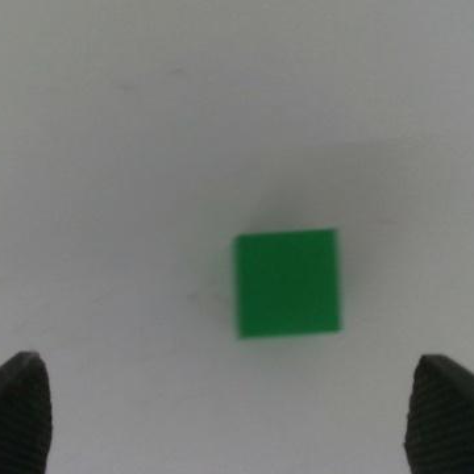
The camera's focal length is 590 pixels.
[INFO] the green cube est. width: 56 mm
